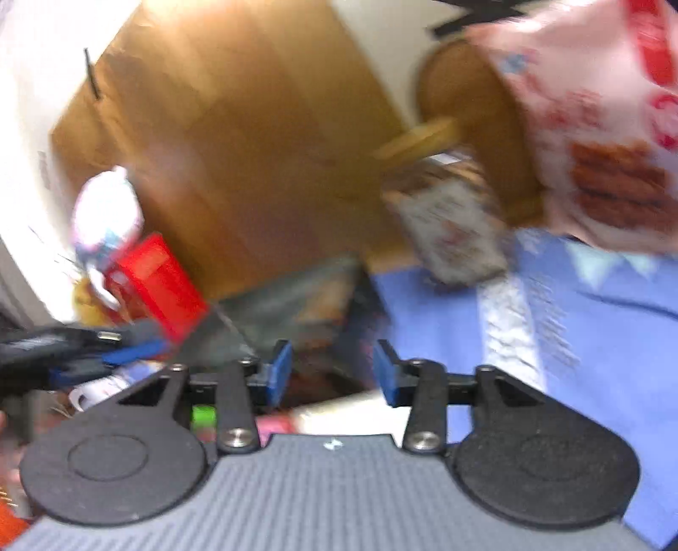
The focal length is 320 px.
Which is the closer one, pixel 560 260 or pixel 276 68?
pixel 560 260

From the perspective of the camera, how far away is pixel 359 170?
1.249ft

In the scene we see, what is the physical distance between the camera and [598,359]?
142 mm

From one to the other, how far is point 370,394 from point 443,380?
167 mm

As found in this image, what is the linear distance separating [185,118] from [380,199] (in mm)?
309

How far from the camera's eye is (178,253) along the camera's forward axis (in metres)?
0.55

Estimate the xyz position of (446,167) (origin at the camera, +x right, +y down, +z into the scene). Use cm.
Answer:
(10.1, -9.5, 25.5)

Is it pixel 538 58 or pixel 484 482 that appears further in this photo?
pixel 538 58

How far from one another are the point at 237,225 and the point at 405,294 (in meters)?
0.29

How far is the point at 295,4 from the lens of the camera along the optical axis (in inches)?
10.50

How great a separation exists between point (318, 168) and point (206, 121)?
0.595 feet

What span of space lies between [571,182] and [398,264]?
24.4 cm

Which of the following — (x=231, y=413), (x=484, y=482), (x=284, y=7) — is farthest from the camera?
(x=284, y=7)

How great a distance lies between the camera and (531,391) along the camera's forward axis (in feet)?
0.23

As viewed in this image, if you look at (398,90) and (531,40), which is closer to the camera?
(531,40)

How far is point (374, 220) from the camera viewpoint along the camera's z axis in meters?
0.42

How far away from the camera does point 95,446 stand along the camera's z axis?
0.04 m

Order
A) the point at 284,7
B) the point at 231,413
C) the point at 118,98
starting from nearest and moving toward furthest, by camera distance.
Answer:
the point at 231,413, the point at 284,7, the point at 118,98

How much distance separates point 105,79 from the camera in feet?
1.24

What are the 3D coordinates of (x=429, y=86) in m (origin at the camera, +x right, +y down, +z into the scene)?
(0.107, -0.208, 0.292)

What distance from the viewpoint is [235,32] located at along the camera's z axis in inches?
11.76

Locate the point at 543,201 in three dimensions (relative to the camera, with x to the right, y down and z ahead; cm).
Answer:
(23.8, -8.3, 29.1)

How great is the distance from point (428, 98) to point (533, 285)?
0.23 meters
